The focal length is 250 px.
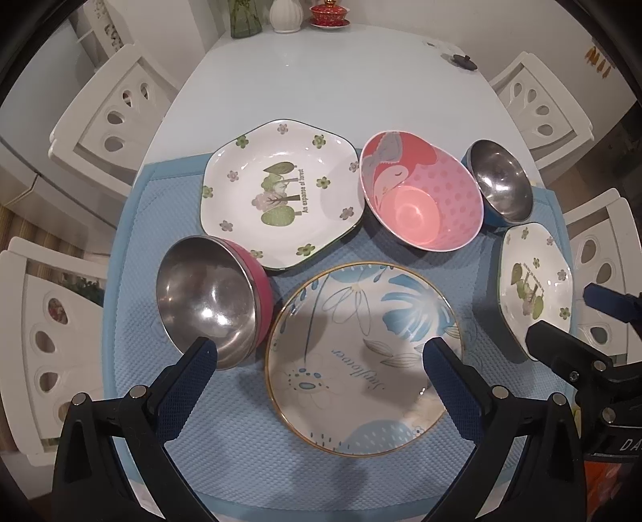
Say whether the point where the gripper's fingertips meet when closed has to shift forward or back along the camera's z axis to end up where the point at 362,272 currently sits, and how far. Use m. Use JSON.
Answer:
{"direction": "forward", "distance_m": 0.035}

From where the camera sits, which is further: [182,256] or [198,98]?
[198,98]

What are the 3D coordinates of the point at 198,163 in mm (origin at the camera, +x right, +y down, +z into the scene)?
(-114, -102, 199)

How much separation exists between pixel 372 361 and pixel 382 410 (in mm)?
37

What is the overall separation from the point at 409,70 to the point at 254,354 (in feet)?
1.432

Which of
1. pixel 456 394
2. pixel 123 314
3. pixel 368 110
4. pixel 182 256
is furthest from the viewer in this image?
pixel 368 110

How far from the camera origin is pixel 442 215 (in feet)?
0.610

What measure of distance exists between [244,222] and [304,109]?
0.151 metres

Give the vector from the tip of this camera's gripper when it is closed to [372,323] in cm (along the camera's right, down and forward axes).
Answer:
(3.8, 0.2, 3.5)

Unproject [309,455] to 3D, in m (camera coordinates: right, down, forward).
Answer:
(-0.007, 0.133, 0.142)

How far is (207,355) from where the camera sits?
92 millimetres

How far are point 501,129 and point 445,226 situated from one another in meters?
0.261

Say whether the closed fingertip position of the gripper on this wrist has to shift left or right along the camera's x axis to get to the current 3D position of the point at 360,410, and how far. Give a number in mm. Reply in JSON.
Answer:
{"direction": "right", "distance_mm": 29}

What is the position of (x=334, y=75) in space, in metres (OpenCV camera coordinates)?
(0.022, -0.259, 0.254)

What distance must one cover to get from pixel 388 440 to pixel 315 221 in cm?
17.0

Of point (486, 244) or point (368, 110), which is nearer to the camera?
point (486, 244)

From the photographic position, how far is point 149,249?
0.580 feet

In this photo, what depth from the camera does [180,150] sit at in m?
0.208

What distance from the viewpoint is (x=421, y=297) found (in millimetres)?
165

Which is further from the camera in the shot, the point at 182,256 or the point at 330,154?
the point at 330,154

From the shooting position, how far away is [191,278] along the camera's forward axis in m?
0.136

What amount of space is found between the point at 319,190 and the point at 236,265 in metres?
0.098

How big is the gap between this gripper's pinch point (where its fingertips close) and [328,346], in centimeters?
3.5

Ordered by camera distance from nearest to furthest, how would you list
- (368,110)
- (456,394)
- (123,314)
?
1. (456,394)
2. (123,314)
3. (368,110)

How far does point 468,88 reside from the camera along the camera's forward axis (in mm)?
288

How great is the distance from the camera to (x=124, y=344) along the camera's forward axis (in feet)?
0.515

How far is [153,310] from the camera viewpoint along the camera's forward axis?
6.54 inches
